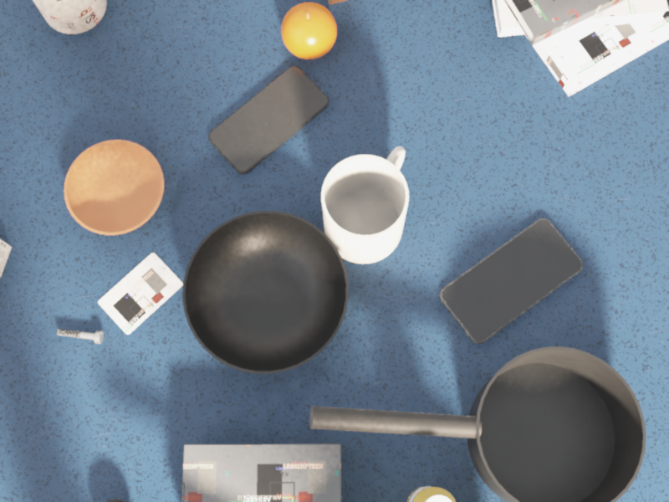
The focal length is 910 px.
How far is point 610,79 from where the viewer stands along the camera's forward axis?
1.107 m

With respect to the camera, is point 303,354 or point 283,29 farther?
point 283,29

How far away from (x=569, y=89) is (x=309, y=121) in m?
0.315

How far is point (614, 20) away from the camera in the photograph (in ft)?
3.575

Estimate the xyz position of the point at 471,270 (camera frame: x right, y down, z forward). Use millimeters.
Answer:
(157, 23, 1042)

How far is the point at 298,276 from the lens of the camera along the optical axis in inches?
41.22

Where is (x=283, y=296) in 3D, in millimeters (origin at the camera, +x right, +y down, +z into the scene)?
(-58, 52, 1042)

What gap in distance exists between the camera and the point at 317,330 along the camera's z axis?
101.8 centimetres

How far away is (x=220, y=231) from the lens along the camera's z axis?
101.7 centimetres

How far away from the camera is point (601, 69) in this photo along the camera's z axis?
108.5 cm

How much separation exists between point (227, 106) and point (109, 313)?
28.5 centimetres

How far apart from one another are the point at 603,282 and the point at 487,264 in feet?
0.442

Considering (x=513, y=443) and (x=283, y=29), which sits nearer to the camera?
(x=513, y=443)

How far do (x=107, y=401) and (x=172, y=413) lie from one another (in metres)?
0.075

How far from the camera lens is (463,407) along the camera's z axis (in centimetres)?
101.2

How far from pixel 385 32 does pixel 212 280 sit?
1.240 ft

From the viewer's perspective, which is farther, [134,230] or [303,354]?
[134,230]

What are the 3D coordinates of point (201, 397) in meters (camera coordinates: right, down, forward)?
(-0.150, 0.165, 1.019)

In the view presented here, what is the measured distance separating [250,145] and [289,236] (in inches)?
5.00

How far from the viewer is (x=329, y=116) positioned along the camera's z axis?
1.100 m

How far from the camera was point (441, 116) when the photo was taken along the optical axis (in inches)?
43.23
